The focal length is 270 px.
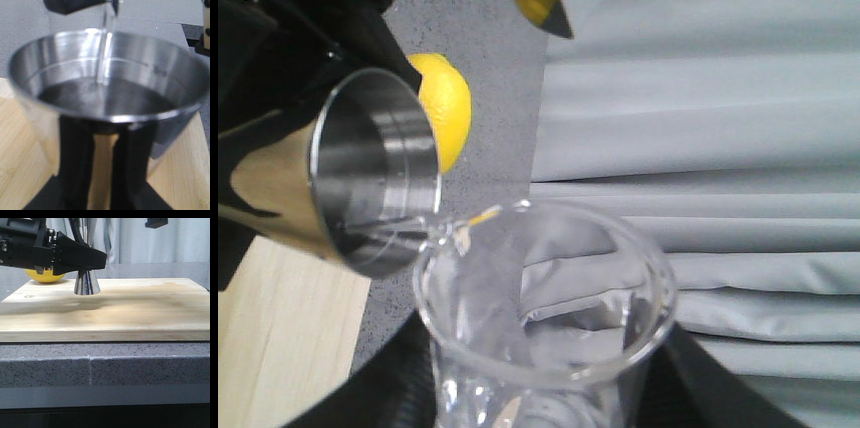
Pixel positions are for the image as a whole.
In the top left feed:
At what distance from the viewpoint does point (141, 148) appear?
6.2cm

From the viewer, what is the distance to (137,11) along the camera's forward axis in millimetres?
810

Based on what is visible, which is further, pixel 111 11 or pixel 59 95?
pixel 59 95

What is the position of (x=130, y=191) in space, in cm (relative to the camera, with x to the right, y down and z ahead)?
(0.7, 2.3, 7.2)

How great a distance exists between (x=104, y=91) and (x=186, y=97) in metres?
0.047

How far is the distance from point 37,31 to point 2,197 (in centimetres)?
44.9

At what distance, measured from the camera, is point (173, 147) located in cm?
25.6

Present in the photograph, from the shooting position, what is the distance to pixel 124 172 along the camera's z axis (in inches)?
2.57

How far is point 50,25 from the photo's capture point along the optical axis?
0.617m

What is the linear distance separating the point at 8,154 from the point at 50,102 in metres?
0.108

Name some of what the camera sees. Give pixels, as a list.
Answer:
- thin clear stream [106, 51]

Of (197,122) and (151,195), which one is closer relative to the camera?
(151,195)

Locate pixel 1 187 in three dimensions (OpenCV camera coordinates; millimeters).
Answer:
(-78, 62, 203)

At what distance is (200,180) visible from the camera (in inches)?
8.78

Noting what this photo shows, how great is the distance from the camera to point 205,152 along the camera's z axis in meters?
0.254

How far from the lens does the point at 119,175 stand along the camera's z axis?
0.215 feet

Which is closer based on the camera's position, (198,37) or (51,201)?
(51,201)
